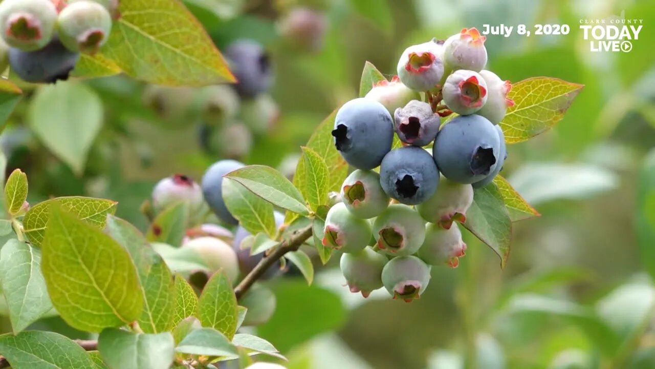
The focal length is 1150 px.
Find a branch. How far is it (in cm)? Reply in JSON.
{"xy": [273, 259], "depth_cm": 24.4}
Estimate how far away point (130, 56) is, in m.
0.283
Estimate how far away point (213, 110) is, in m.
0.392
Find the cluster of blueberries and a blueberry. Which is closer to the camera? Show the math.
Cluster of blueberries: at (415, 166), depth ≈ 21.6 cm
Blueberry: at (43, 63), depth ≈ 26.9 cm
Compare the depths: 21.6 < 26.9
Answer: cluster of blueberries
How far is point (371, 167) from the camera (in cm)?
22.5
